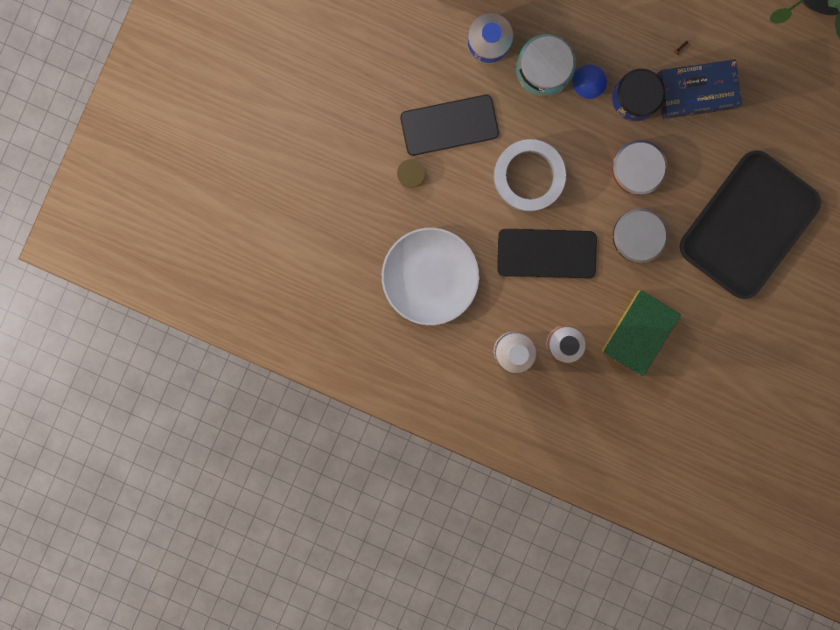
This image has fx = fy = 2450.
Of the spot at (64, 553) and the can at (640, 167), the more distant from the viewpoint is the spot at (64, 553).
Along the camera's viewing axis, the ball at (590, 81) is 380 cm out.
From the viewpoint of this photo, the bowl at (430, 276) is 386 cm away.
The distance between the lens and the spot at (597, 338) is 386 cm.
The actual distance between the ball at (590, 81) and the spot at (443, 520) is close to 114 cm.
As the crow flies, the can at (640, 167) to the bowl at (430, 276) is 37 cm.
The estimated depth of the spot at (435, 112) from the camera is 385 cm.
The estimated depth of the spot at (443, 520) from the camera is 463 cm.
